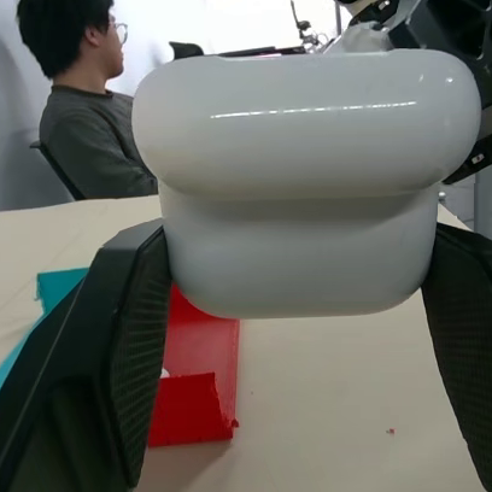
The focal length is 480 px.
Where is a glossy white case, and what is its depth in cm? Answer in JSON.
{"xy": [297, 165], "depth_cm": 7.3}
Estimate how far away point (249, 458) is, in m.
0.234
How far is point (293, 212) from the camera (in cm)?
8.3
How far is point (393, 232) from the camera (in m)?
0.082
